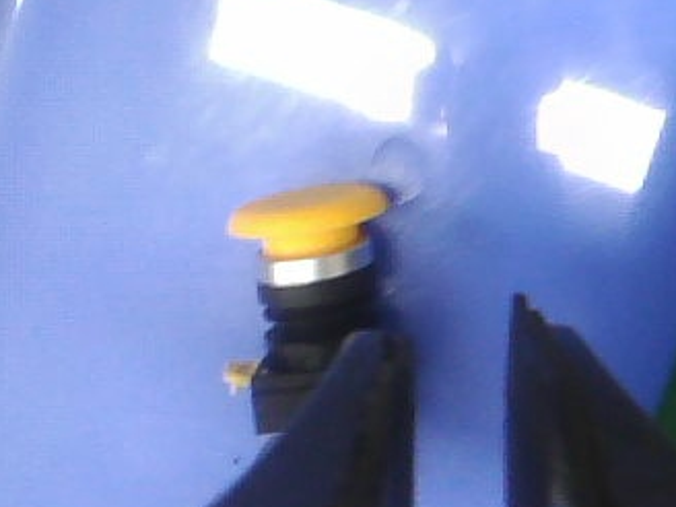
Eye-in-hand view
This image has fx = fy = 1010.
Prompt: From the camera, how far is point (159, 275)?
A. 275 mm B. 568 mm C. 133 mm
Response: A.

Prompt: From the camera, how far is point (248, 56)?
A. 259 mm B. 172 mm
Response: A.

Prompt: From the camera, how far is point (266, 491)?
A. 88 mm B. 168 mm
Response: A.

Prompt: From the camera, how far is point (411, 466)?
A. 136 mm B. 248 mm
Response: A.

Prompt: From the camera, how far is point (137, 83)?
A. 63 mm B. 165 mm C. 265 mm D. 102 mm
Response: C.

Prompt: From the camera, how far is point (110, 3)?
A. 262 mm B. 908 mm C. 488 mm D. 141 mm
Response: A.

